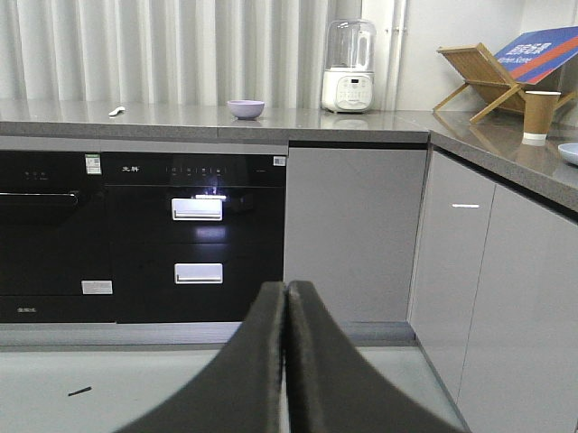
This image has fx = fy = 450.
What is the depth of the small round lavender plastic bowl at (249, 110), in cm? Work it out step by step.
Actual size ≈ 11.0 cm
Opposite edges: (230, 110), (262, 110)
Size in pixels = 262 − 230 = 32 px
Depth = focal length × actual size ÷ size in pixels = 450 × 11.0 ÷ 32 = 154.7 cm
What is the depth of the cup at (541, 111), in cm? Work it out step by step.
Actual size ≈ 13.5 cm
Opposite edges: (540, 139), (542, 91)
Size in pixels = √((542 − 540)² + (139 − 91)²) = 48 px
Depth = focal length × actual size ÷ size in pixels = 450 × 13.5 ÷ 48 = 126.6 cm
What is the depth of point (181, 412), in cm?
6.2
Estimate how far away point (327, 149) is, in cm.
147.1
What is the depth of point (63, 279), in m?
1.559
